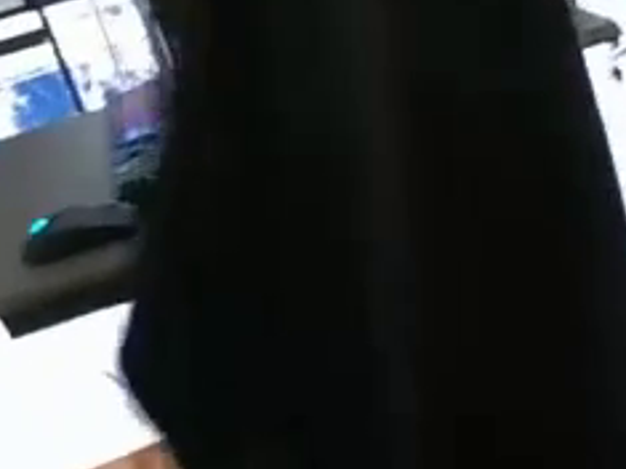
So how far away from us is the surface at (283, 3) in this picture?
9.9 centimetres
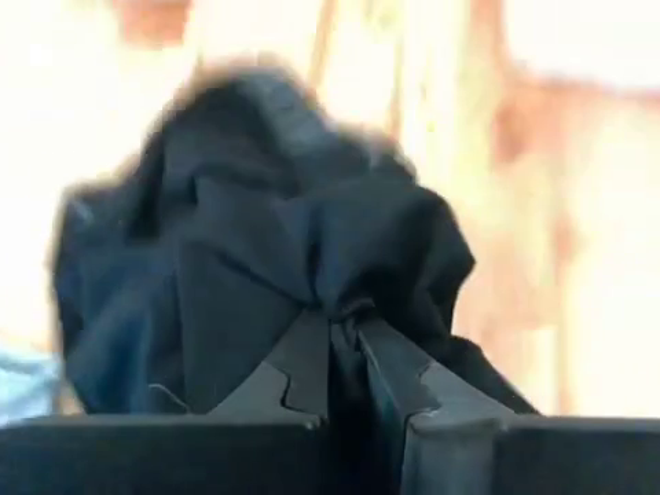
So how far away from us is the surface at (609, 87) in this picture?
28.5 centimetres
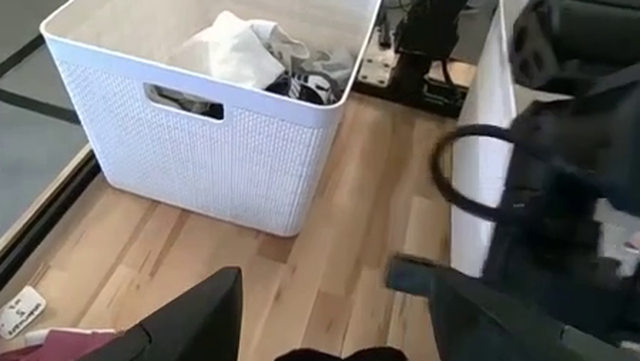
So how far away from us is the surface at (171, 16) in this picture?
65.7 centimetres
